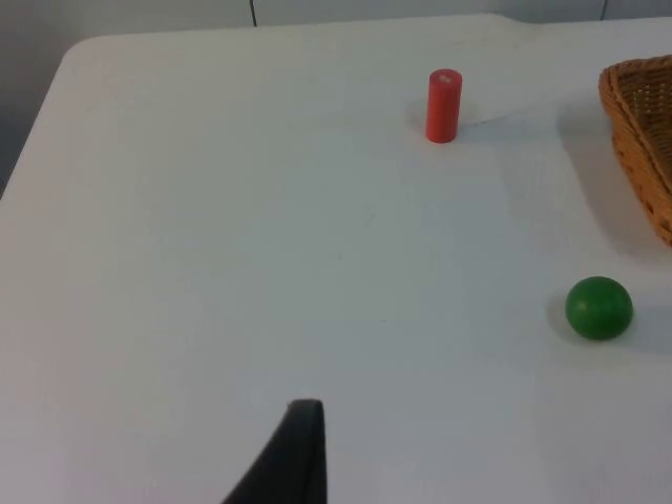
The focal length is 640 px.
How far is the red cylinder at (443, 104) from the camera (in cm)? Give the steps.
Physical span ≈ 6.8 cm
Edges: (440, 143), (446, 68)
Span in the image = √((446 - 440)² + (143 - 68)²) = 75 px
Distance from the camera = focal length · physical span / span in the image = 640 · 6.8 / 75 = 58.0 cm
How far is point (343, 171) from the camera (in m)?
0.585
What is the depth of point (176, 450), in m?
0.414
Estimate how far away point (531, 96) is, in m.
0.647
